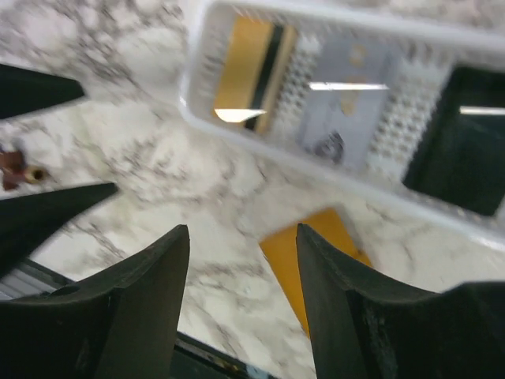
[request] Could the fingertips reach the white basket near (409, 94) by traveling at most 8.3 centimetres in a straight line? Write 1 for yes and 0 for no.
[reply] 0
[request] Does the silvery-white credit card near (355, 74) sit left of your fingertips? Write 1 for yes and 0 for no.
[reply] 0
